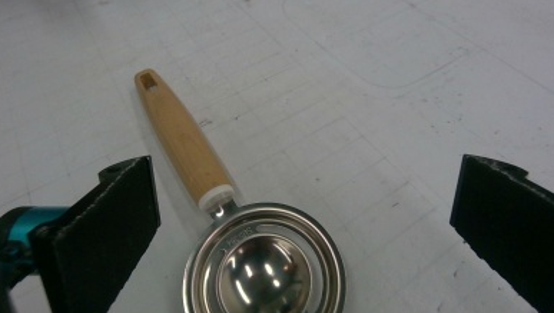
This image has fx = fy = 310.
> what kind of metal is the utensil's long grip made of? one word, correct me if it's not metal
Wood
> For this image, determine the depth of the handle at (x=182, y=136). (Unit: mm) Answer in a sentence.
As far as I can tell, the handle at (x=182, y=136) is 176 mm from the camera.
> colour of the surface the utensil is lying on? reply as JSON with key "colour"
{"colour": "white"}
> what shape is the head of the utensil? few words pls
round, dished in the middle
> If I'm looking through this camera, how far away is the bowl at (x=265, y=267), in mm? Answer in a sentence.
From where the picture was taken, the bowl at (x=265, y=267) is about 145 mm away.
